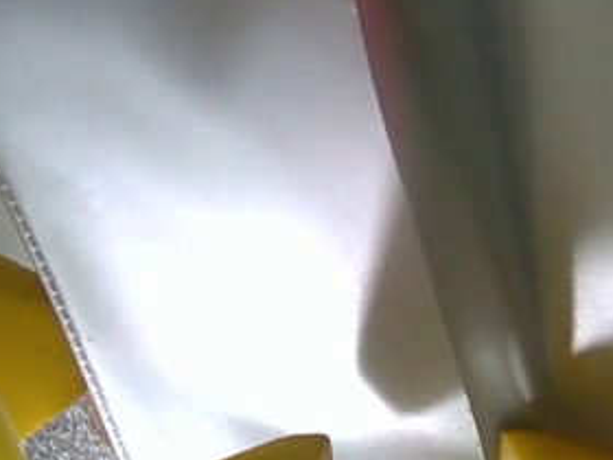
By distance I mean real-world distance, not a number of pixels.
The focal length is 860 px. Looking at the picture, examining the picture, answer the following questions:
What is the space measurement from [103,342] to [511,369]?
5.7cm

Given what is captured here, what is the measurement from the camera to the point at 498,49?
0.234 feet

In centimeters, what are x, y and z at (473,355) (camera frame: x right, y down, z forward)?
(1.7, 1.2, 8.5)

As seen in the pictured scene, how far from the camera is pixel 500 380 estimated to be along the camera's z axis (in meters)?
0.086

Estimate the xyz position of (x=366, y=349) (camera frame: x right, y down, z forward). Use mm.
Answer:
(7, 12, 91)

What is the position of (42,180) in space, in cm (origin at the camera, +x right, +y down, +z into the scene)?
(-3.1, -0.6, 10.6)

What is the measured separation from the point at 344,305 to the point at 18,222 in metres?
0.048

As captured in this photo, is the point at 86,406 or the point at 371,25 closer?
the point at 371,25

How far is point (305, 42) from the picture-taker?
0.243 feet

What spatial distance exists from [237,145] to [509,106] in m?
0.027

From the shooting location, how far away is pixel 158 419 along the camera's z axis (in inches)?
4.78

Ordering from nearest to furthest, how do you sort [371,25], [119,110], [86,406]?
[371,25]
[119,110]
[86,406]

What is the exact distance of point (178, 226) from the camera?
9.7 cm

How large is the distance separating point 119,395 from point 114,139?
4.3 centimetres

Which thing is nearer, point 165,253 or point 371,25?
point 371,25

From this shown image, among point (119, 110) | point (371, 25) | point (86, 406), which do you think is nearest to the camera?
point (371, 25)

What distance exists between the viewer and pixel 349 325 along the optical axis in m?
0.091

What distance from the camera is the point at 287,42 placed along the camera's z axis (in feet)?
0.246

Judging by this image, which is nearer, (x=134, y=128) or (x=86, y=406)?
(x=134, y=128)

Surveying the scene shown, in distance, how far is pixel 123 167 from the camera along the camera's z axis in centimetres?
9.7

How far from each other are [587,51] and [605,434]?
1.62 inches

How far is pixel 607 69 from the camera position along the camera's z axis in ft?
0.214

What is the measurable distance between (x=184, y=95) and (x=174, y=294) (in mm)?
28
